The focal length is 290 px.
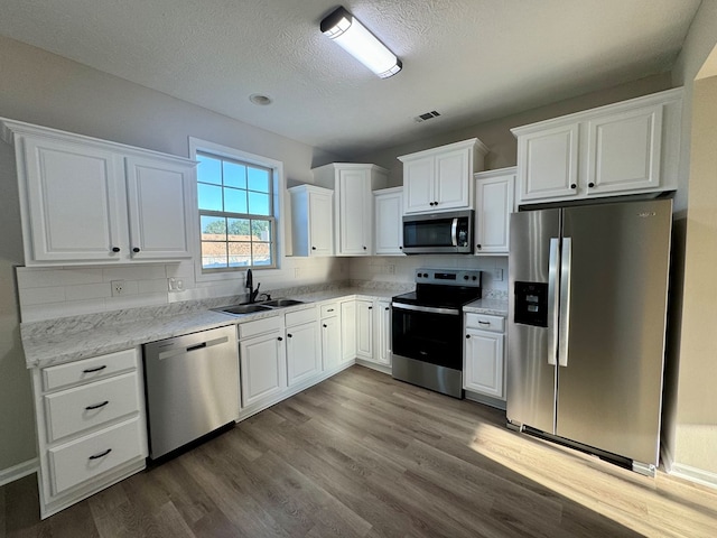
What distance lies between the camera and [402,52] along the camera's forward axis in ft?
6.51

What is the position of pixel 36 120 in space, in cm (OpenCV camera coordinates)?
(-211, -97, 191)

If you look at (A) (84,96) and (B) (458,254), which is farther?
(B) (458,254)

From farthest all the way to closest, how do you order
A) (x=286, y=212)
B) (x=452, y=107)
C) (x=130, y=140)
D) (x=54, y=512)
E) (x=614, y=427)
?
(x=286, y=212) > (x=452, y=107) > (x=130, y=140) > (x=614, y=427) > (x=54, y=512)

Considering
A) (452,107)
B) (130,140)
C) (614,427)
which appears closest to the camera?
(614,427)

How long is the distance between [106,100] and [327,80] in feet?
5.42

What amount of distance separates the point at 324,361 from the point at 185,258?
1.74m

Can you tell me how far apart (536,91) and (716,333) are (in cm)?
214

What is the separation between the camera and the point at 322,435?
7.54 feet

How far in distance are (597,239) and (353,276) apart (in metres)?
2.94

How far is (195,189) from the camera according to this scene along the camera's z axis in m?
2.49

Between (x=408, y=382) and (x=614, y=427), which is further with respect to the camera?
(x=408, y=382)

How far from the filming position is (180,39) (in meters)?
1.83

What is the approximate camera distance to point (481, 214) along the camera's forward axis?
285 cm

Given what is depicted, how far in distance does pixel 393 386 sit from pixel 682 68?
334 centimetres

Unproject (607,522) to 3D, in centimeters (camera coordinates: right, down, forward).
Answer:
(131, 133, 153)

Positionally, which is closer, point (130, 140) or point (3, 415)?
point (3, 415)

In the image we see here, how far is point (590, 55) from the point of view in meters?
2.03

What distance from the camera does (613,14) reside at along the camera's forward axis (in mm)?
1671

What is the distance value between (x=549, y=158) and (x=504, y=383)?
1909 mm

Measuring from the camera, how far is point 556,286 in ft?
6.71

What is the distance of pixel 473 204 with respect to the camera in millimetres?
2867

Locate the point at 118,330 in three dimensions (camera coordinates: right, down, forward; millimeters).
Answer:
(-1704, 433, 2066)
